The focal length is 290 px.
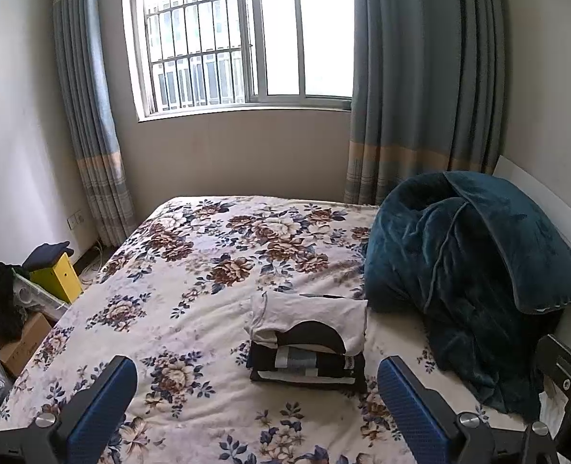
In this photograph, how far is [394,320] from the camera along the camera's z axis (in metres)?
0.902

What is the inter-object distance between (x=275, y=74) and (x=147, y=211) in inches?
57.43

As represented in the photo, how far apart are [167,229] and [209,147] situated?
2.588 ft

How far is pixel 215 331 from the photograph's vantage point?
32.86 inches

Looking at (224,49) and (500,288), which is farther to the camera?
(224,49)

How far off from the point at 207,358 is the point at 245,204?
0.964 m

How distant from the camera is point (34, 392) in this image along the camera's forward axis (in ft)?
1.800

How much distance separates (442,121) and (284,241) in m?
1.257

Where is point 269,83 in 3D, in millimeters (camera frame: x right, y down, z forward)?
(-85, -1049, 1886)

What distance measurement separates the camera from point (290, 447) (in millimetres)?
542

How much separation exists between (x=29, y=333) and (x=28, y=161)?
46.40 inches

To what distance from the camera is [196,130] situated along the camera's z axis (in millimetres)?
1882

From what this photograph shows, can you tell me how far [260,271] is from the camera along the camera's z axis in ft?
3.565

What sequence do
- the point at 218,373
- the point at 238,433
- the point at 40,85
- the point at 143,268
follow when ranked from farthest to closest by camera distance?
the point at 40,85 > the point at 143,268 > the point at 218,373 > the point at 238,433

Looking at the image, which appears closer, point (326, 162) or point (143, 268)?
point (143, 268)

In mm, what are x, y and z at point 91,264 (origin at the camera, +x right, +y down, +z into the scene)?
(-1635, 227, 2096)

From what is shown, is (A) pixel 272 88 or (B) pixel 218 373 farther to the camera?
(A) pixel 272 88

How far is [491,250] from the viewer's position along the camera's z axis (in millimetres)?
827

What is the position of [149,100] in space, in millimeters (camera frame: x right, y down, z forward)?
(-1036, -1097, 2026)

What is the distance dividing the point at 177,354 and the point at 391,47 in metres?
1.822

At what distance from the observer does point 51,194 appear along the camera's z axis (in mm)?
1676

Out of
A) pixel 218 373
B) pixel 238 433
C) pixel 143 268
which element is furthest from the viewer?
pixel 143 268

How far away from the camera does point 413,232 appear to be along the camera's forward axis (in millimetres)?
972
